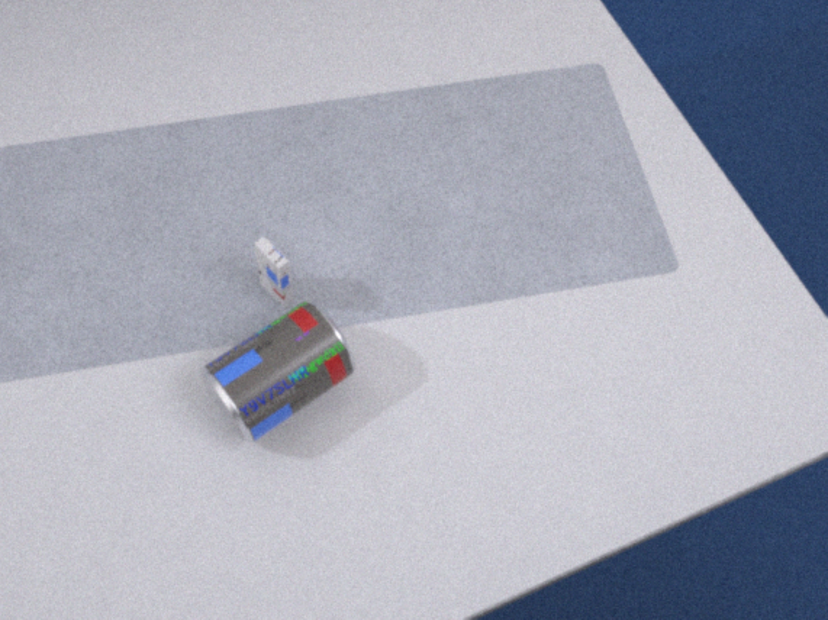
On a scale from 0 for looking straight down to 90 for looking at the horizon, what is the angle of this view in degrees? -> about 26°
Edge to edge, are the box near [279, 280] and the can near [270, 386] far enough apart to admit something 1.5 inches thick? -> no
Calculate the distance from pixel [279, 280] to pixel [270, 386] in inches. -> about 4.1 inches
